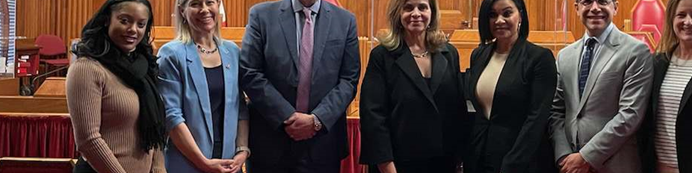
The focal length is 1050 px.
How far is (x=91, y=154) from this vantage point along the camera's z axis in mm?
2892

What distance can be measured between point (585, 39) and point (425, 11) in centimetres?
51

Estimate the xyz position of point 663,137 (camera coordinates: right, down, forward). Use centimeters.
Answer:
(93, 15, 305)

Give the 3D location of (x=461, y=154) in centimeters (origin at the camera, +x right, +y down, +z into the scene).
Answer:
(37, 22, 334)

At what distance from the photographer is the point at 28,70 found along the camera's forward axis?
819 centimetres

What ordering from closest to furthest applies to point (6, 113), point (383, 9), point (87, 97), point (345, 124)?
1. point (87, 97)
2. point (345, 124)
3. point (383, 9)
4. point (6, 113)

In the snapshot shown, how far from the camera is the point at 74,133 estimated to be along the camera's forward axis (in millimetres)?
2862

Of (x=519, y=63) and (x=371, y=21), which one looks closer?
(x=519, y=63)

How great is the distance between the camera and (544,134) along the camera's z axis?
3.18 m

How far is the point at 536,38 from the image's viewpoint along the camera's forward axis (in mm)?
6565

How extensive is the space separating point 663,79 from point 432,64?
2.30 ft

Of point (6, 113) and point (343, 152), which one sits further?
point (6, 113)

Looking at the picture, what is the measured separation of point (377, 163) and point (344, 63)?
36 centimetres

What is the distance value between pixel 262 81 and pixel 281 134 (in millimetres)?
178

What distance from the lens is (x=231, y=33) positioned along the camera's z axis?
4.88 m

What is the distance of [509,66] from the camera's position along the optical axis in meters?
3.18

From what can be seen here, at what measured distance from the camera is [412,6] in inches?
128

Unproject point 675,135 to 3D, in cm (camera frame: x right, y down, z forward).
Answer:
(95, 14, 300)

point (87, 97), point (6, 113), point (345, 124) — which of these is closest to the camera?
point (87, 97)

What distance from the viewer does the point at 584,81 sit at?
3235 mm

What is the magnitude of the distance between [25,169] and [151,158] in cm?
59

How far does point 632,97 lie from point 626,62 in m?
0.11

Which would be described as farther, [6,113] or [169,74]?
[6,113]
